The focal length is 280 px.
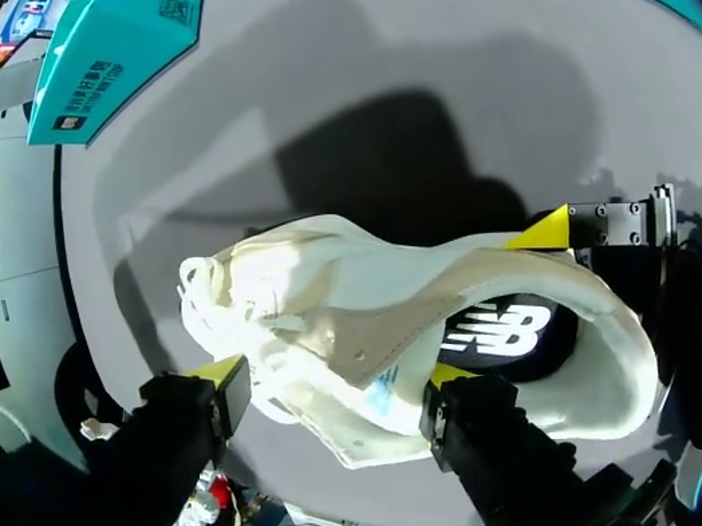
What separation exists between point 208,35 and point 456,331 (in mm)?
344

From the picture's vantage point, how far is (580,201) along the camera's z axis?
0.435ft

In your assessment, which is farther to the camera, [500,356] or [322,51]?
[322,51]

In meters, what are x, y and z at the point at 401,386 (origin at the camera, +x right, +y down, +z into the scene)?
(0.017, 0.042, 0.089)

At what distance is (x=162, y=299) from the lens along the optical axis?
0.933ft

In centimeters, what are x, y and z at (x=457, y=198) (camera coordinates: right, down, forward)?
(6.5, -3.9, 16.2)

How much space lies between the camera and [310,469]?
260 mm

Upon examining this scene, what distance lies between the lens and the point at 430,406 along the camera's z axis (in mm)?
83

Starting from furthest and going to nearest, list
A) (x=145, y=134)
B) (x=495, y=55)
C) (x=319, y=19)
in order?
(x=145, y=134) > (x=319, y=19) > (x=495, y=55)

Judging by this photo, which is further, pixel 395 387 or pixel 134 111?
pixel 134 111

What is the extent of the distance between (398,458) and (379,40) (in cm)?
23.8

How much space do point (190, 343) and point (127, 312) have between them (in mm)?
171

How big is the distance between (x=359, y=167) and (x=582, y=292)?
148 mm

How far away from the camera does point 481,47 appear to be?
13.1 centimetres

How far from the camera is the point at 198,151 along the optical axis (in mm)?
222

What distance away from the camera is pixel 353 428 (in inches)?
3.84

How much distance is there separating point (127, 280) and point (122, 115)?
0.242m

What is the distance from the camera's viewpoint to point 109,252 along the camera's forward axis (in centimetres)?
32.8

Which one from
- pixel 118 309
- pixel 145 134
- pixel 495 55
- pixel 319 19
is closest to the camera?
pixel 495 55

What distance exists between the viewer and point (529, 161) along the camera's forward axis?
0.141 meters

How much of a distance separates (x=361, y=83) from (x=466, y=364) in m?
0.189

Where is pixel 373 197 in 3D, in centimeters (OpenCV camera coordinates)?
(1.4, -4.2, 18.0)

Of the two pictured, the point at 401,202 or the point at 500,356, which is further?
the point at 401,202
